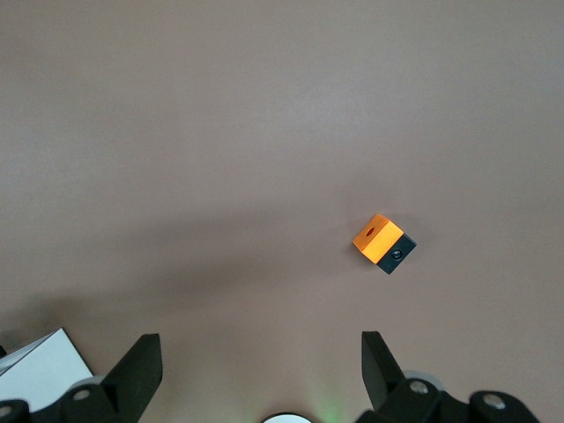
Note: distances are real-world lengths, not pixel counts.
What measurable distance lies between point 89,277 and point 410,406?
686 millimetres

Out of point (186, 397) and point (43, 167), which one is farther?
point (186, 397)

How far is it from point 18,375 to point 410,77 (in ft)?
2.648

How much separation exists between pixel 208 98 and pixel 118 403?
554 millimetres

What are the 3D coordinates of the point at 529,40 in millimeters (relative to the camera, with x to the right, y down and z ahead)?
(426, -299, 588)

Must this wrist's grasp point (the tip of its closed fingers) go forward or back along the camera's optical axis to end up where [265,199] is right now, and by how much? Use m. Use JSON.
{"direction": "forward", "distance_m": 0.465}

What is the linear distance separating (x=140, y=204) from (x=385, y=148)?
0.459 meters

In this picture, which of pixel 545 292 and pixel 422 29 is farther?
pixel 545 292

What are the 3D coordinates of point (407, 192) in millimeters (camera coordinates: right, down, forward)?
(229, -38, 632)

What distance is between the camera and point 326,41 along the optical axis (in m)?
0.582

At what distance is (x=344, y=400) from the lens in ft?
2.327

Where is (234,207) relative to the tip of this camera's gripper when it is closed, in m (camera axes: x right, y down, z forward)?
(-0.080, -0.070, 0.466)

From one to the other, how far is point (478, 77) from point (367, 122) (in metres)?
0.210

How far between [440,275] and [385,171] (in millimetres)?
234

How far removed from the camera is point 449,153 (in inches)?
24.43

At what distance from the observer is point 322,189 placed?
62.7 centimetres

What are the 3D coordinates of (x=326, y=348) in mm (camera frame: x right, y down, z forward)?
(85, 273, 685)

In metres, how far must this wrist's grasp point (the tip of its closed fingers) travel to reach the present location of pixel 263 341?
0.551

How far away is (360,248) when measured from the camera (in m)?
0.590

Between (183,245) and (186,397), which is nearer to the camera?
(183,245)

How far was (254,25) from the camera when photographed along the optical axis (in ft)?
1.887

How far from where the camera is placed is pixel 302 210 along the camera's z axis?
633 millimetres

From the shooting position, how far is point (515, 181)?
63.3 centimetres

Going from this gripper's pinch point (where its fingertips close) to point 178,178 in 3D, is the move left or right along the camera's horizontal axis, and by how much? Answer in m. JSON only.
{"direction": "left", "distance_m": 0.181}

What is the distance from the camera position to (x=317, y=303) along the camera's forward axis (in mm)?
667
